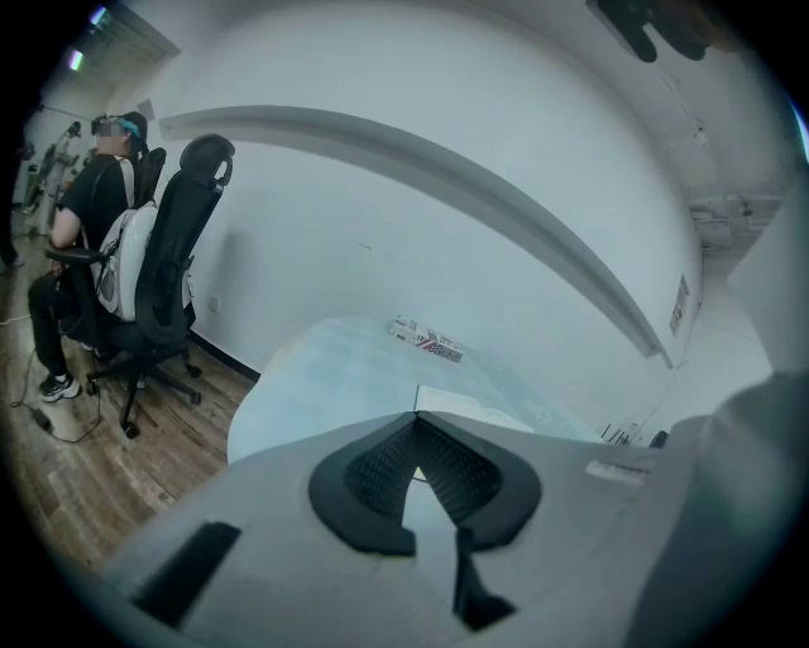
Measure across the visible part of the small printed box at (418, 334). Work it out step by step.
Actual size ≈ 25.0 cm
Edges: (392, 323), (462, 354)
Size in pixels = √((462 - 392)² + (354 - 323)²) = 77 px
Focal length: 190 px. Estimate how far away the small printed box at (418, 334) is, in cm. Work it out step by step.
Depth = focal length · actual size / size in pixels = 190 · 25.0 / 77 = 61.7 cm
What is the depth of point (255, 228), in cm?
77.8
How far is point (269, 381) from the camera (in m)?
0.212
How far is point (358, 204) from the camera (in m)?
0.791
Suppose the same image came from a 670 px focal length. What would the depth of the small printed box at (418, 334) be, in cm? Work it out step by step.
Depth = focal length · actual size / size in pixels = 670 · 25.0 / 77 = 217.5 cm
